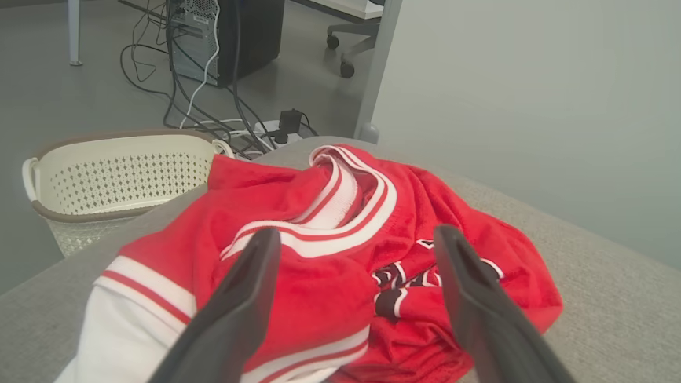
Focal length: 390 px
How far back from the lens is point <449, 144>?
68.1 cm
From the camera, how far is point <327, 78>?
191.3 cm
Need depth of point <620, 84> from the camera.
50.9 cm
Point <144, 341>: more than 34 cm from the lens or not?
no
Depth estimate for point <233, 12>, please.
125.6 cm
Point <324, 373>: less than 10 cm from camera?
no
